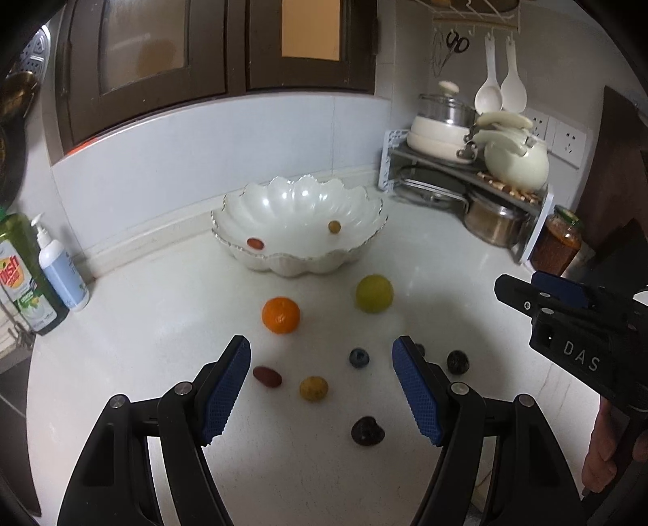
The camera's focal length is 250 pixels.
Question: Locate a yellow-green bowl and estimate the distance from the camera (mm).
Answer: not in frame

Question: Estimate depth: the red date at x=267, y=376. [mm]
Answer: 233 mm

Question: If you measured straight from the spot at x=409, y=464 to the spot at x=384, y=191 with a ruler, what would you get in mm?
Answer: 606 mm

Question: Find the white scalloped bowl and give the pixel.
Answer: x=299, y=202

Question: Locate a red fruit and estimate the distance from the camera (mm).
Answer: x=256, y=242, 396 mm

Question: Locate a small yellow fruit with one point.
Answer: x=333, y=226

